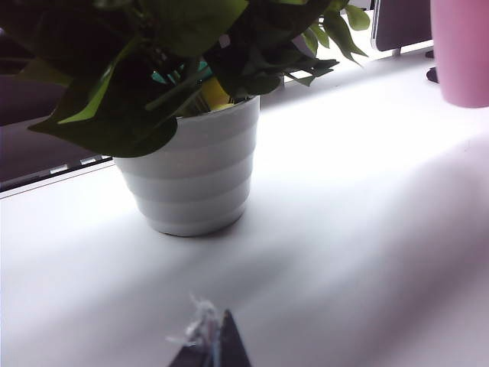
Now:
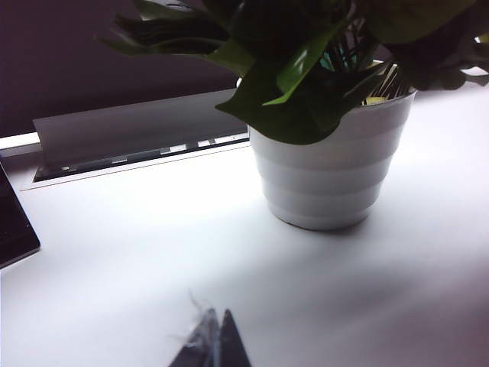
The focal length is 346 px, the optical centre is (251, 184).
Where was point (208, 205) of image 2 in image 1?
[83, 229]
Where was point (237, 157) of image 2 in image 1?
[118, 173]
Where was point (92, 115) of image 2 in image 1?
out of view
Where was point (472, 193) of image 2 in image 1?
[334, 179]
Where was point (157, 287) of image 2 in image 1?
[20, 327]
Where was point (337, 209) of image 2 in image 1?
[208, 212]
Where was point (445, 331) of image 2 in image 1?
[304, 309]
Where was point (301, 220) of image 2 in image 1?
[178, 229]
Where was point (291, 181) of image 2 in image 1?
[158, 192]
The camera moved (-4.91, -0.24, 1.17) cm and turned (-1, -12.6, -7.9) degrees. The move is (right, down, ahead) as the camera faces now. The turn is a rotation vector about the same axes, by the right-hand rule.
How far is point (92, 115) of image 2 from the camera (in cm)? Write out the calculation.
Same point in image 1: out of view, so can't triangulate
Depth ≈ 52.6 cm
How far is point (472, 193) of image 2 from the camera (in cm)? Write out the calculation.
Same point in image 1: (334, 179)
Lens distortion: small
Without the rotation = (334, 179) rotated by (1, 12.6, 7.9) degrees = (421, 190)
Parallax in x = 421 - 472 = -51 px
Pixels from centre = 421 - 251 = 170 px
Depth = (focal length × move right - pixels from centre × move ahead) / parallax = (346 × (-4.91) - 170 × 1.17) / (-51) = (-1698.86 - 198.9) / (-51) = -1897.76 / (-51) = 37.2 cm
